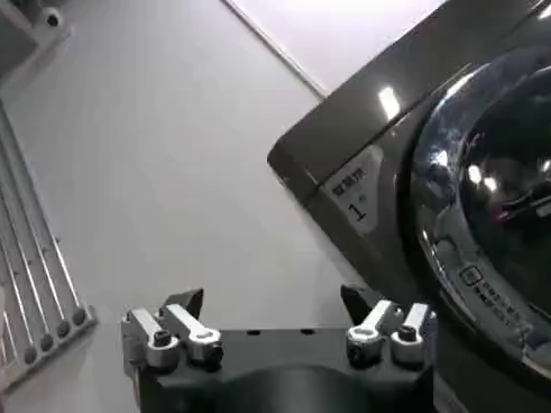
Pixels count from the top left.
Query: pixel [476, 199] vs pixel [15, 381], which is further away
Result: pixel [15, 381]
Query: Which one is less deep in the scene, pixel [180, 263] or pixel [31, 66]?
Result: pixel [180, 263]
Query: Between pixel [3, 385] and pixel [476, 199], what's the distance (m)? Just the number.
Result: 1.94
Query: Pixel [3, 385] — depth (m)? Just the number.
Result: 1.54
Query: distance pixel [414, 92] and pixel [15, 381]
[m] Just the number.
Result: 1.90
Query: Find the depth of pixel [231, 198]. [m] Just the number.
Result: 1.59
